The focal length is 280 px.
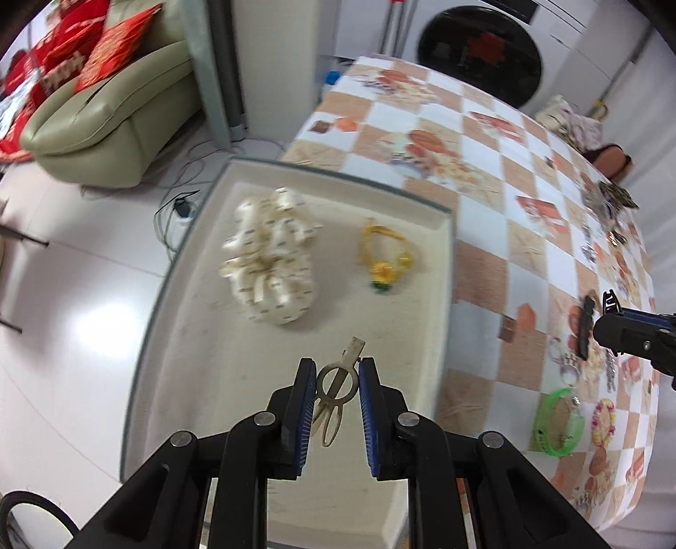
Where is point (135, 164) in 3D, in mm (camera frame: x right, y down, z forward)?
(-652, -372, 667)

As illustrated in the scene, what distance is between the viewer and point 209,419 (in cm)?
16.9

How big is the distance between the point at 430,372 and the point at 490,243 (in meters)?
0.16

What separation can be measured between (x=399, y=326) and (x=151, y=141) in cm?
93.9

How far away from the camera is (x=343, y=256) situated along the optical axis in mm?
232

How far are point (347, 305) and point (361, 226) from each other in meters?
0.07

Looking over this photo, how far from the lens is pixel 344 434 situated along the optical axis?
176 mm

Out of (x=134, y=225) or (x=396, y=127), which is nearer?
(x=396, y=127)

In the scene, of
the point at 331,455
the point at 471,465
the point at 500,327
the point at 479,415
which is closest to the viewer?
the point at 471,465

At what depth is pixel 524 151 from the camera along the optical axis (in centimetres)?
34.8

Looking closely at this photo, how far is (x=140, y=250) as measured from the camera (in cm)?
79.9

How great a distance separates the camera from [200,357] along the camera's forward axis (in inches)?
7.34

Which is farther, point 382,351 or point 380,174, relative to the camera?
point 380,174

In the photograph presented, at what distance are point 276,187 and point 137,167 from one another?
0.79 m

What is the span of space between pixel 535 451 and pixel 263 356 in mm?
282

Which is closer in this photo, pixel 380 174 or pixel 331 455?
pixel 331 455

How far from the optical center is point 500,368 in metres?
0.21

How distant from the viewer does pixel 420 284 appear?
0.23 metres

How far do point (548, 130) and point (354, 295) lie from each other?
57.5cm

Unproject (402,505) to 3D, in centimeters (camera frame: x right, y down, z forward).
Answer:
(4.7, 16.6, 14.3)

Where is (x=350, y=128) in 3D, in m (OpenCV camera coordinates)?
(0.015, -0.179, 0.304)

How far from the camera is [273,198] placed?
0.20m

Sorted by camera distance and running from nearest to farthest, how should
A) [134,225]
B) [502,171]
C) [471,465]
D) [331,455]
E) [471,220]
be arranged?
[471,465] → [331,455] → [471,220] → [502,171] → [134,225]
